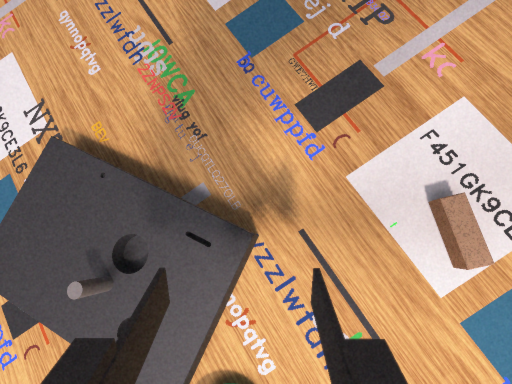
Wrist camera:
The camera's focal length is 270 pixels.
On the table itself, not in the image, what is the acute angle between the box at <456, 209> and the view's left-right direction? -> Approximately 77°.
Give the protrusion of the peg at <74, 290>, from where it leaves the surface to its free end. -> Approximately 3cm.
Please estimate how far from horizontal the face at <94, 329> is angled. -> Approximately 0°.
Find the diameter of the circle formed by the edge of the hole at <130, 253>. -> Approximately 3cm.
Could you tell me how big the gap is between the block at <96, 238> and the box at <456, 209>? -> Approximately 14cm.
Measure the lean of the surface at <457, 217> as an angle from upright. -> Approximately 90°.
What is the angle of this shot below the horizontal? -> Approximately 76°.
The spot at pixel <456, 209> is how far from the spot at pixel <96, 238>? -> Approximately 29cm.
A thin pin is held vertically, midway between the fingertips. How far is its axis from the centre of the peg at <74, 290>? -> Approximately 13cm.
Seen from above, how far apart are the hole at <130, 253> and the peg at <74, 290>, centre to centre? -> Approximately 3cm.
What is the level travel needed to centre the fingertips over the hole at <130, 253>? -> Approximately 11cm.
